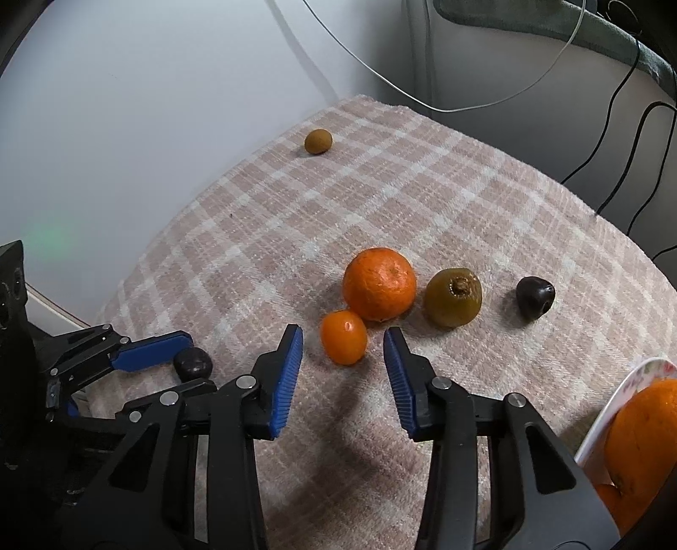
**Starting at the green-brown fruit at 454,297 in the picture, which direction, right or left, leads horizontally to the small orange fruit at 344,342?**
Left

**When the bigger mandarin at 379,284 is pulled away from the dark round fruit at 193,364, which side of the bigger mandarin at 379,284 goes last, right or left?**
Left

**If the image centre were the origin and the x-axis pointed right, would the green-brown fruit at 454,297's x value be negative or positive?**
Positive

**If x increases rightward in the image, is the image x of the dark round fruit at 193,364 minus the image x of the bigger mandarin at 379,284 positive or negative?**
Negative

